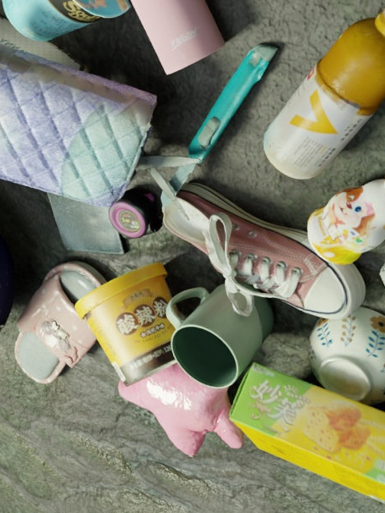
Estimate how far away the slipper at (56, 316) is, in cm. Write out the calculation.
Edges: (95, 269), (29, 378)
Real size across the line of sight ≈ 18.1 cm
Size in the image = sqrt((95 - 29)^2 + (378 - 269)^2) = 127 px
Focal length ≈ 780 px
Distance = focal length * real size / size in the image = 780 * 18.1 / 127 = 111.2 cm
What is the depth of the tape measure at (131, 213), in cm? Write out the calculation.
Edges: (108, 214), (161, 214)
Real size across the line of sight ≈ 6.4 cm
Size in the image = 161 - 108 = 53 px
Distance = focal length * real size / size in the image = 780 * 6.4 / 53 = 94.2 cm
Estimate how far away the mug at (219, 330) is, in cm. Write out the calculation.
Edges: (166, 316), (273, 316)
Real size across the line of sight ≈ 12.2 cm
Size in the image = 273 - 166 = 107 px
Distance = focal length * real size / size in the image = 780 * 12.2 / 107 = 88.9 cm
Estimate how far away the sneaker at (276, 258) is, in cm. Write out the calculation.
Edges: (164, 207), (363, 302)
Real size across the line of sight ≈ 23.5 cm
Size in the image = sqrt((363 - 164)^2 + (302 - 207)^2) = 221 px
Distance = focal length * real size / size in the image = 780 * 23.5 / 221 = 82.9 cm
